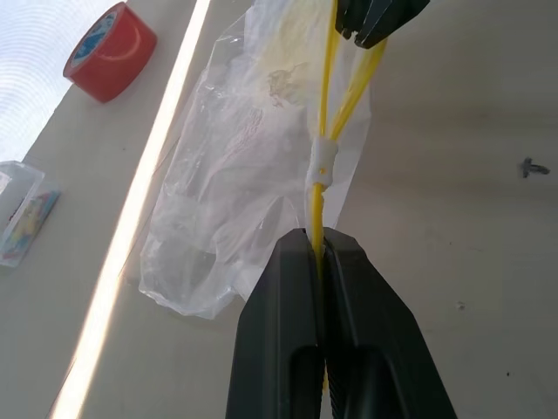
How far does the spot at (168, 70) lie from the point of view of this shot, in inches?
14.0
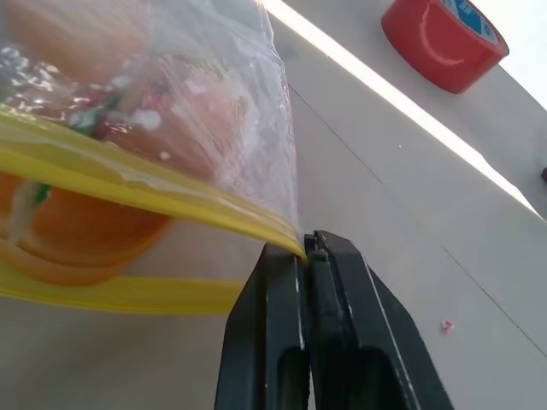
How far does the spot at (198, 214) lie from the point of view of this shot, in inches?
2.7
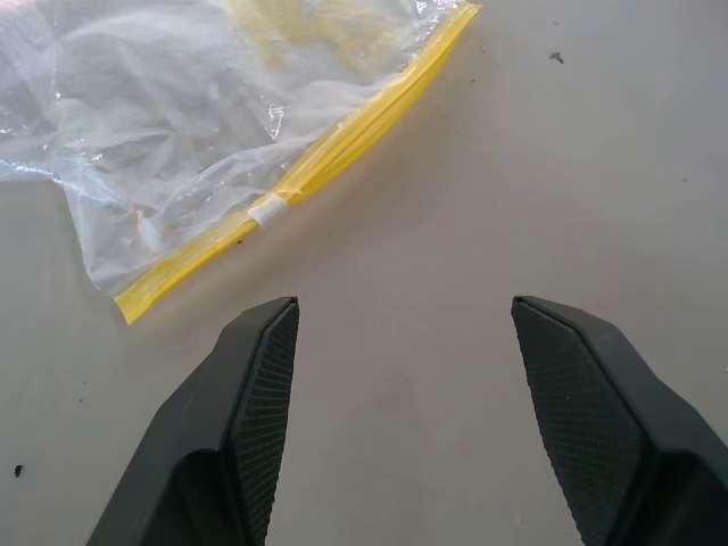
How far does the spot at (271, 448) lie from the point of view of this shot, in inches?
3.0
